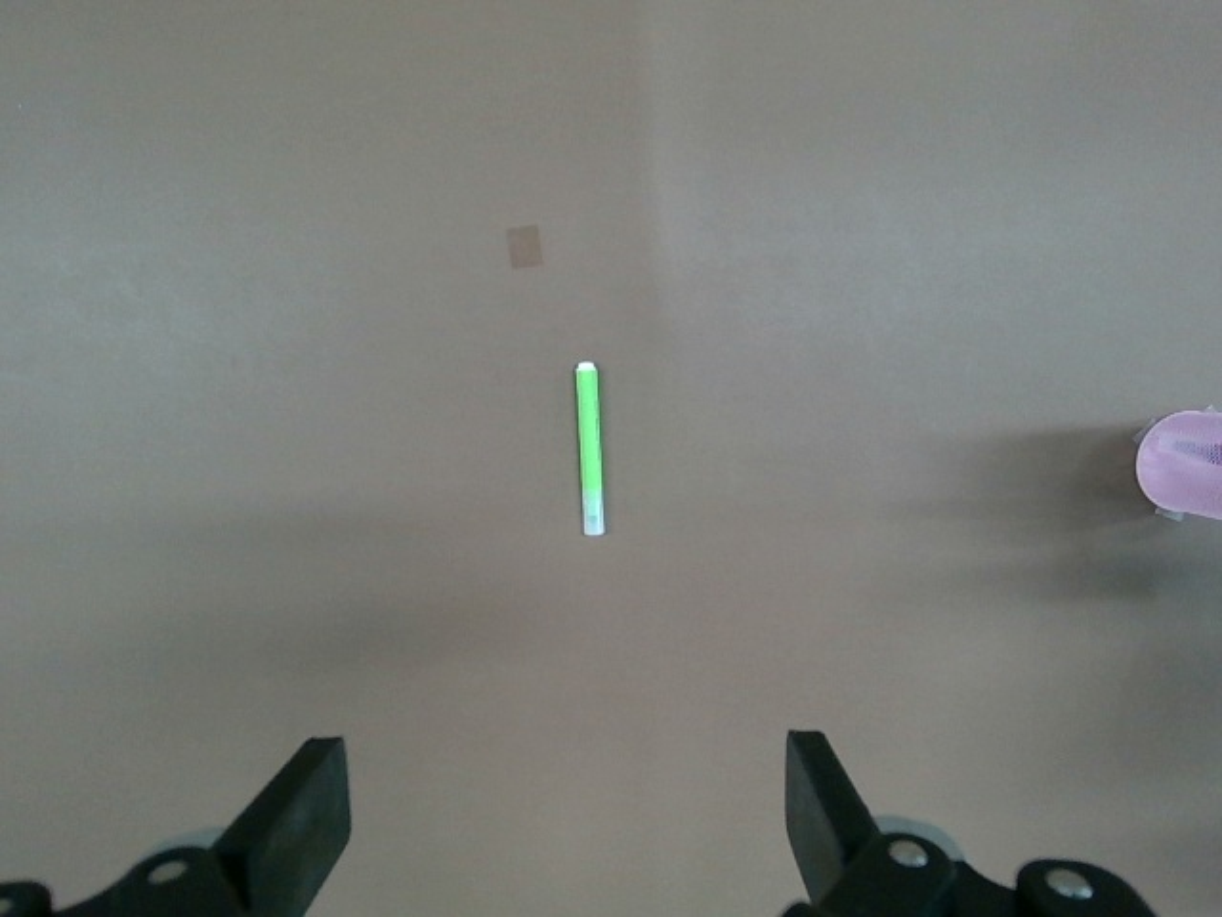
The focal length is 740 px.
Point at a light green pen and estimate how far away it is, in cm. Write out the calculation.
Pixel: (587, 373)
Edge pixels: (585, 361), (594, 535)
Size in the image = √((594 - 585)² + (535 - 361)²) = 174 px
Physical size ≈ 13.4 cm
Distance = focal length · physical size / size in the image = 740 · 13.4 / 174 = 57.0 cm
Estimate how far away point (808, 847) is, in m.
0.13
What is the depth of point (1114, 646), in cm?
61.1
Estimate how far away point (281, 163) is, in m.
0.54
